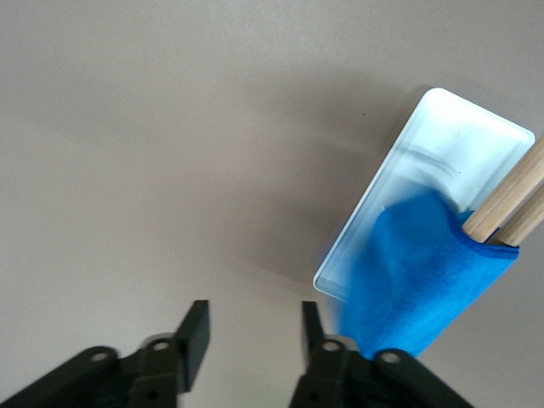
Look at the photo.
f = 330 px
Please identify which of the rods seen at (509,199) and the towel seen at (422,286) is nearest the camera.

rods

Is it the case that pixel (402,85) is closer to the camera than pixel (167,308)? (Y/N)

Y

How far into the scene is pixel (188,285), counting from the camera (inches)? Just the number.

16.2

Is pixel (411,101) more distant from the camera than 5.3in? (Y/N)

Y

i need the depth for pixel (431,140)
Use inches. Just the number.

12.0

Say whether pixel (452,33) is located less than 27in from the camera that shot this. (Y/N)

Y

